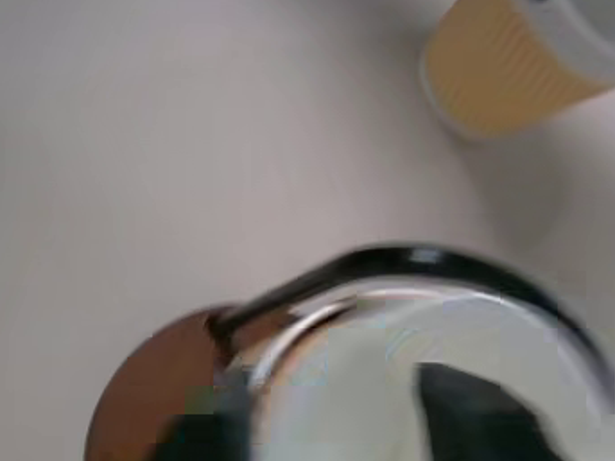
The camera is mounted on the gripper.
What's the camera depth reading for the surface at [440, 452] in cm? 8.5
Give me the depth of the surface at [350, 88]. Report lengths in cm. 29.1
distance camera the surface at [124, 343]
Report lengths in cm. 22.6
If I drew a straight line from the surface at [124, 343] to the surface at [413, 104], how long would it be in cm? 15.4
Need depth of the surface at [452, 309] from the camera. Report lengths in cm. 13.6
